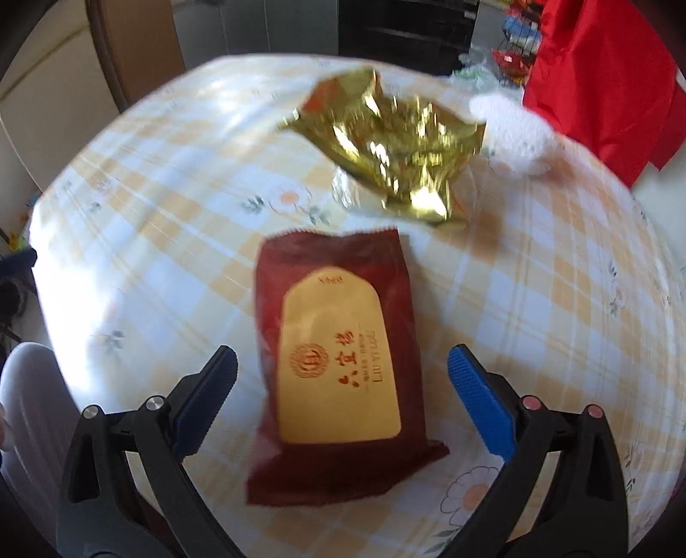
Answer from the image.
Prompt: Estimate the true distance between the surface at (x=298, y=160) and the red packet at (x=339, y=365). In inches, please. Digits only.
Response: 6.8

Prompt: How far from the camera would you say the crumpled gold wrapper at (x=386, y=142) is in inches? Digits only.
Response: 6.4

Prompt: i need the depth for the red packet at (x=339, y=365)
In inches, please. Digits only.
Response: 3.9

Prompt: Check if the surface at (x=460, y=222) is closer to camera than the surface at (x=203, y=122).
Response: yes

